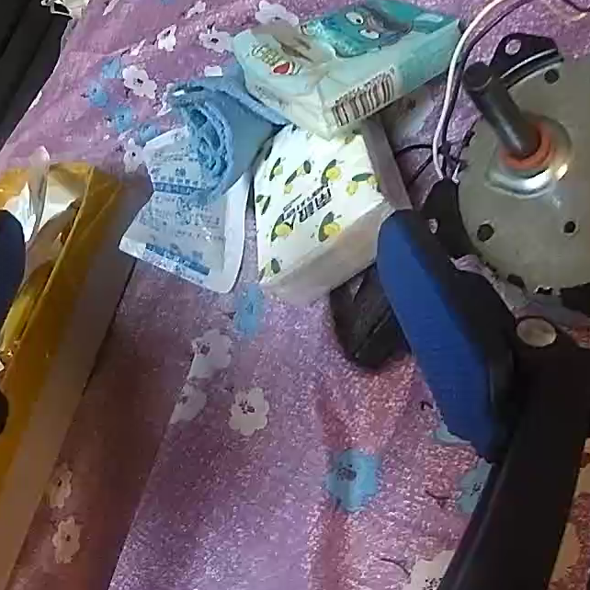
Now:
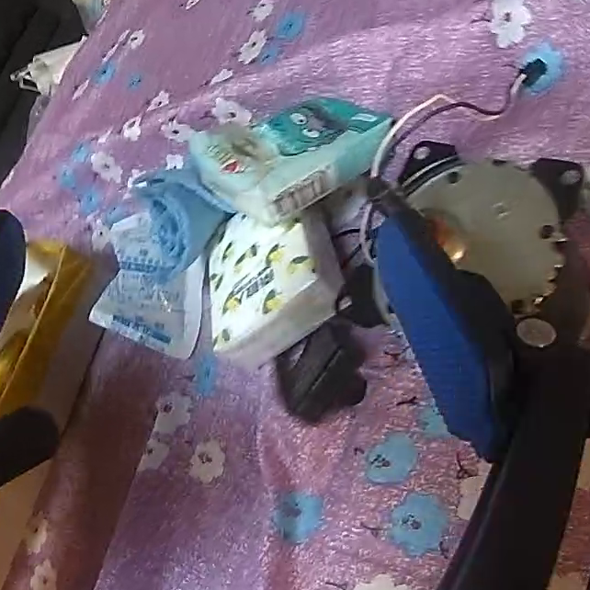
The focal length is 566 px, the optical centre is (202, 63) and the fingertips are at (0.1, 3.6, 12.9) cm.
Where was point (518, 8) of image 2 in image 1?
out of view
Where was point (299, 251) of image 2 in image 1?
[360, 167]
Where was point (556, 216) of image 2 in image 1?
out of view
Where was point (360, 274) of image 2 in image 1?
[444, 191]
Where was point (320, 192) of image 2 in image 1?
[383, 100]
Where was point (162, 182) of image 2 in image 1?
[201, 90]
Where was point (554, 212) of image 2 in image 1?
out of view
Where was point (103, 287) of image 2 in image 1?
[135, 211]
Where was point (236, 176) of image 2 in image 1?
[288, 78]
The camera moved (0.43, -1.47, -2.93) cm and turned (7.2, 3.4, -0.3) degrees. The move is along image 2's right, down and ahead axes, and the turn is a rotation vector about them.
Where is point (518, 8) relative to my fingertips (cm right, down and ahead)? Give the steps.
In image 1: out of view, so can't triangulate
Depth ≈ 22.0 cm
Right of the camera ≈ 13.9 cm
Down from the camera ≈ -2.4 cm
Offset = (right, down, depth) − fingertips = (13.9, -2.4, 22.0) − (0.1, 3.6, 12.9) = (13.8, -6.0, 9.1) cm
If I closed now, would that point be between the fingertips? no
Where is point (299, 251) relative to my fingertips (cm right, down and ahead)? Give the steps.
In image 1: (360, 167)
Lens distortion: small
Corrected for the turn = (360, 167) rotated by (-7.2, -3.4, 0.3) degrees = (328, 241)
Parallax in x = 328 − 299 = 29 px
Pixels from centre = 328 − 202 = 126 px
Depth = (focal length × move right − pixels from centre × move ahead) ÷ parallax = (566 × 0.43 − 126 × (-2.93)) ÷ 29 = (243.38 − (-369.18)) ÷ 29 = 612.56 ÷ 29 = 21.1 cm
Right of the camera ≈ 3.8 cm
Down from the camera ≈ 7.4 cm
Offset = (right, down, depth) − fingertips = (3.8, 7.4, 21.1) − (0.1, 3.6, 12.9) = (3.7, 3.8, 8.2) cm
If I closed now, would that point be between the fingertips? no
